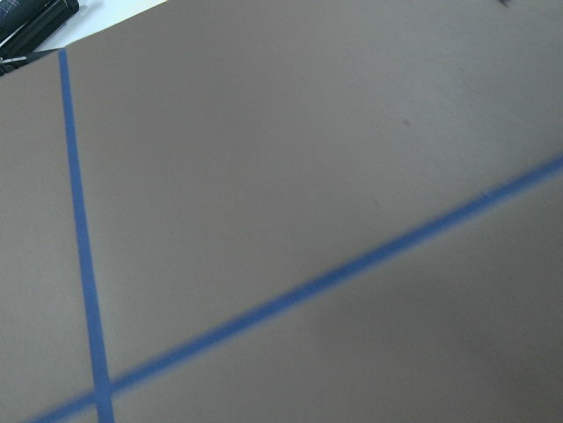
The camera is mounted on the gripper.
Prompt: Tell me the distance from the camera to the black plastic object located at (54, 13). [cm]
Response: about 70.2 cm

